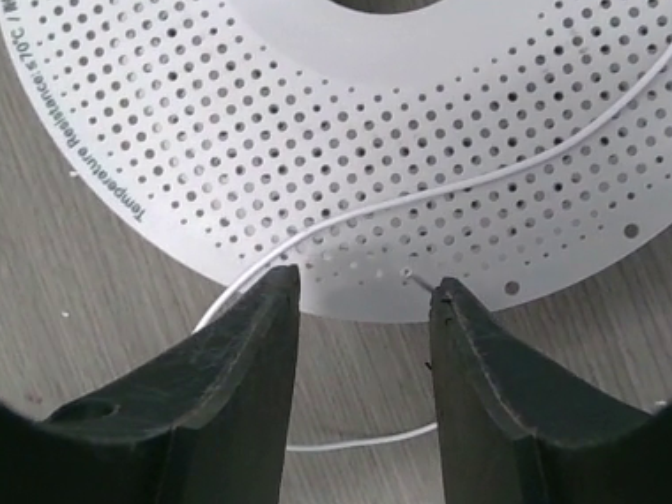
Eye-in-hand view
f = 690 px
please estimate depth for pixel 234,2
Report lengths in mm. Approximately 160mm
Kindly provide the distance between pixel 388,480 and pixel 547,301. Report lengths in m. Approximately 0.08m
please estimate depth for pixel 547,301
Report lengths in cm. Approximately 22cm
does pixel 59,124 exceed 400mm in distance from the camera No
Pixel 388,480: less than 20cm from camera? No
